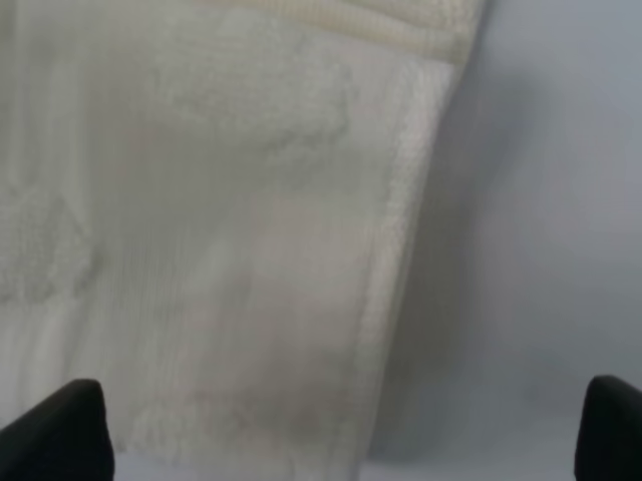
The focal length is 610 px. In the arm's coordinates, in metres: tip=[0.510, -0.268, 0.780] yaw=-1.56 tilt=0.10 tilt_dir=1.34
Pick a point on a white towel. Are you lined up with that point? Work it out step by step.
White towel: pixel (259, 316)
Spot straight below the gripper: (340, 327)
Offset right in the image ≈ -0.020 m
Offset up in the image ≈ -0.001 m
Image right, in the arm's axes = (cos(yaw), sin(yaw)) = (cos(-1.56), sin(-1.56)) = (0.011, -1.000)
Image up, in the arm's axes = (-sin(yaw), cos(yaw)) = (1.000, 0.011)
Move = offset right * image right + offset up * image up = -0.020 * (0.011, -1.000) + (-0.001) * (1.000, 0.011) = (-0.001, 0.020) m
New position = tip + move = (0.510, -0.268) + (-0.001, 0.020) = (0.509, -0.248) m
Length of the move = sqrt((-0.001)^2 + 0.020^2) = 0.02002 m
Lined up (within 0.02 m)? 0.02002 >= 0.02, so no
